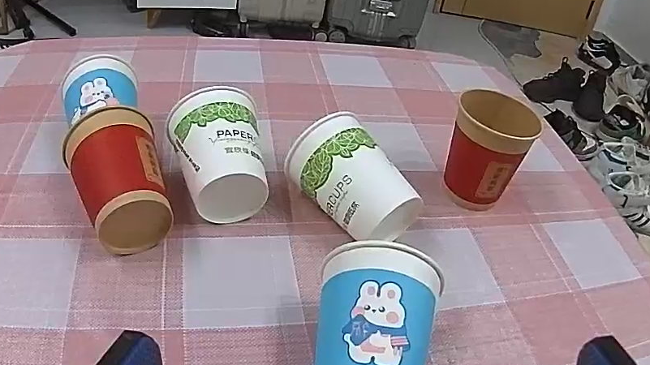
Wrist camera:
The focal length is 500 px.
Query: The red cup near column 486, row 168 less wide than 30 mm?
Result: Nope.
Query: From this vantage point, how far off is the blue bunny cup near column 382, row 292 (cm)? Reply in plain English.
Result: The camera sees the blue bunny cup near column 382, row 292 at a depth of 25.3 cm.
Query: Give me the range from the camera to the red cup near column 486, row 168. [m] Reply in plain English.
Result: The red cup near column 486, row 168 lies at roughly 0.390 m from the camera.
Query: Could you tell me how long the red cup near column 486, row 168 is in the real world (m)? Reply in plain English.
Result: Based on the photo, the length of the red cup near column 486, row 168 is estimated at 0.102 m.
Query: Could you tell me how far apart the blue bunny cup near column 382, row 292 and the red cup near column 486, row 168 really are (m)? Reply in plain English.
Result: Measured point to point, the blue bunny cup near column 382, row 292 and the red cup near column 486, row 168 are 0.177 m apart.
